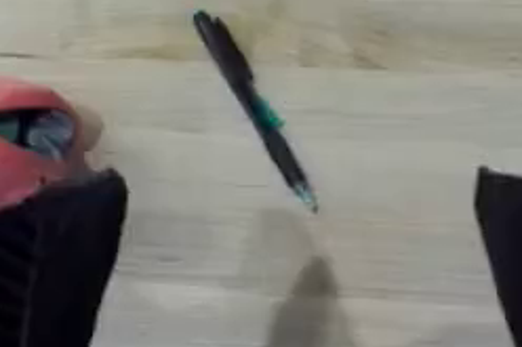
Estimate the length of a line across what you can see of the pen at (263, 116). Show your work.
Real size ≈ 14.2 cm
Edge pixels: (200, 10), (317, 207)
Apparent size = sqrt((317 - 200)^2 + (207 - 10)^2) = 229 px
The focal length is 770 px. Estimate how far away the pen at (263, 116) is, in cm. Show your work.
Distance = focal length * real size / apparent size = 770 * 14.2 / 229 = 47.7 cm
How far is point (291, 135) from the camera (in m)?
0.460
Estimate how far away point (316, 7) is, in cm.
48.3
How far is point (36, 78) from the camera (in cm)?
48.6
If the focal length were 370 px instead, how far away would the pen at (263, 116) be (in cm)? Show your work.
Distance = focal length * real size / apparent size = 370 * 14.2 / 229 = 22.9 cm
